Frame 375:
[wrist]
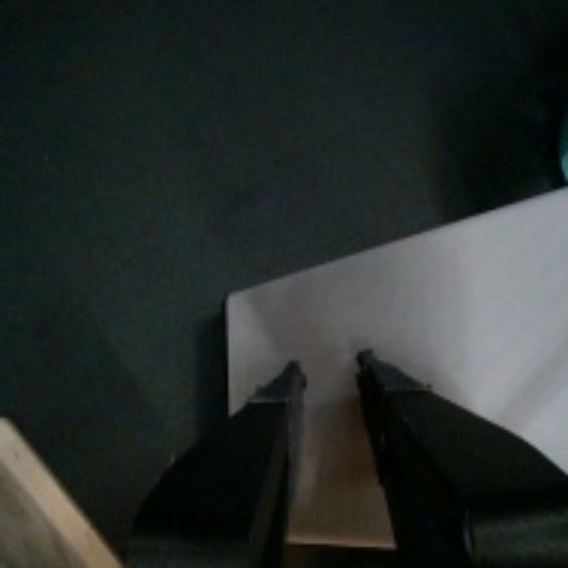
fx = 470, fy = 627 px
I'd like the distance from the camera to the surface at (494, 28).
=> The surface at (494, 28) has a depth from the camera of 25.4 centimetres.
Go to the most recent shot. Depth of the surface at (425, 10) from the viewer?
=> The scene depth at the surface at (425, 10) is 24.1 centimetres.
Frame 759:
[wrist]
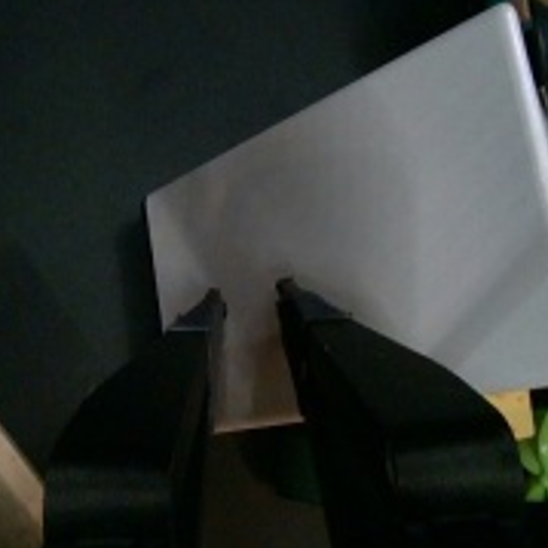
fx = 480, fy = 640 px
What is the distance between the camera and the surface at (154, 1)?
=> The surface at (154, 1) is at a depth of 19.0 centimetres.
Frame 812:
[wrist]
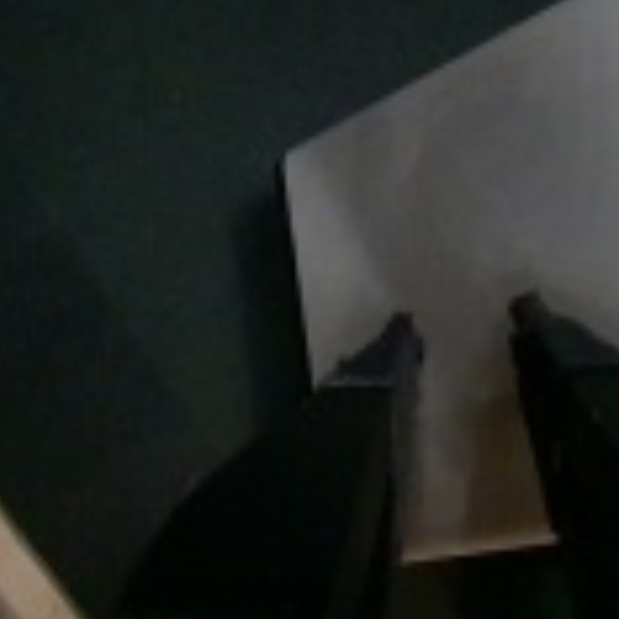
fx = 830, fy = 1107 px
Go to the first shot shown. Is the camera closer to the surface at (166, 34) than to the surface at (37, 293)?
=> No
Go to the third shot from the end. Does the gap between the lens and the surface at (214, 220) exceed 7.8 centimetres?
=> Yes
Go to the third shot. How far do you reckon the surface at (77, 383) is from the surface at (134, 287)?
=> The distance from the surface at (77, 383) to the surface at (134, 287) is 1.9 centimetres.
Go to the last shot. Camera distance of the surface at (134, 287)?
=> The surface at (134, 287) is at a depth of 18.5 centimetres.
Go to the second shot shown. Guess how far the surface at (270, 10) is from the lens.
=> The surface at (270, 10) is at a depth of 21.1 centimetres.
